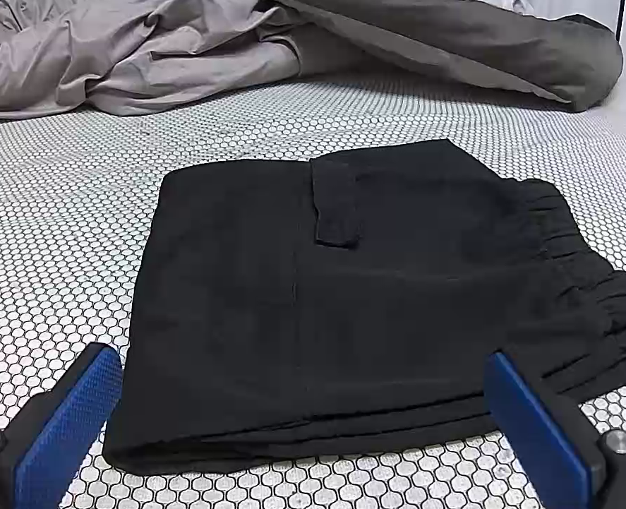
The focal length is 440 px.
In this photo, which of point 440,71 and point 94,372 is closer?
point 94,372

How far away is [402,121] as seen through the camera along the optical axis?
58.1 cm

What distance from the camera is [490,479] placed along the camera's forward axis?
0.580 feet

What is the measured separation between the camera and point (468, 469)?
0.598ft

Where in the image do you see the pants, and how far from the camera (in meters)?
[357,301], 0.238 meters

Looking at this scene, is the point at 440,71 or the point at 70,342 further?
the point at 440,71

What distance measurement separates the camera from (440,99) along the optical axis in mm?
662

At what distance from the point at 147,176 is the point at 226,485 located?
34.7cm

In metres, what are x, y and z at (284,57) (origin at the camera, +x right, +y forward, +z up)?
(-0.047, 0.673, 0.328)

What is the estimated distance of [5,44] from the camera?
0.54 m

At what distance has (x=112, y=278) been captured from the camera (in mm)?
293

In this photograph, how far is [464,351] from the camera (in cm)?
21.8

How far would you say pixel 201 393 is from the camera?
0.629ft

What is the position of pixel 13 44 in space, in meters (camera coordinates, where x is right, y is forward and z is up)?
(-0.504, 0.536, 0.344)

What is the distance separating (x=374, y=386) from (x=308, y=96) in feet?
1.84

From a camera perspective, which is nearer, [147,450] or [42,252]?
[147,450]

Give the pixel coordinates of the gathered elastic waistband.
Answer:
[590,286]

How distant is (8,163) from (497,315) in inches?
22.42

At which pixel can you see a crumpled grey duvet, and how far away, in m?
(188,39), 0.602 m

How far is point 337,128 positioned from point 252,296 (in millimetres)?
373
